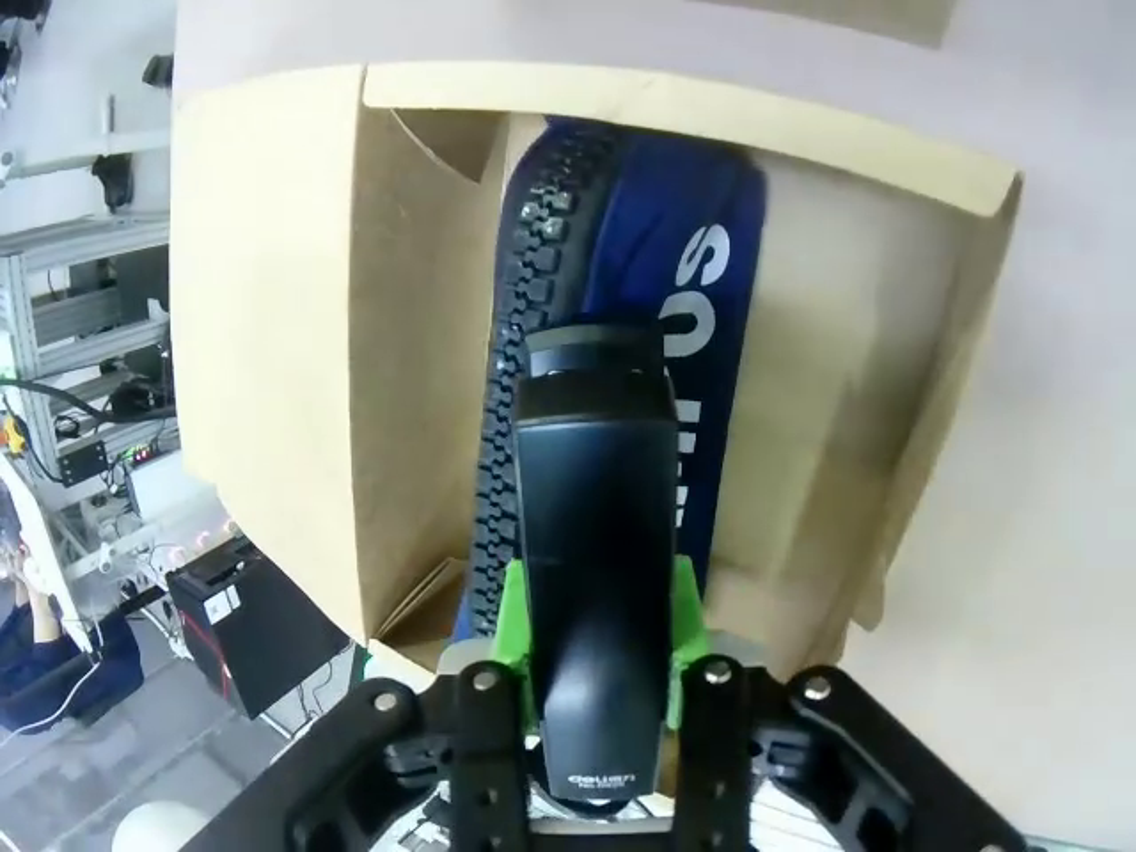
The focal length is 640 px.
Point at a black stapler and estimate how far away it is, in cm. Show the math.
Location: (593, 535)
Edges: (524, 563), (673, 563)
Size in the image = 673 - 524 = 149 px
Physical size ≈ 2.6 cm
Depth = focal length × physical size / size in the image = 640 × 2.6 / 149 = 11.2 cm
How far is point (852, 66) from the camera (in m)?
0.18
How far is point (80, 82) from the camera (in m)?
1.95
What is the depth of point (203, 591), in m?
1.54
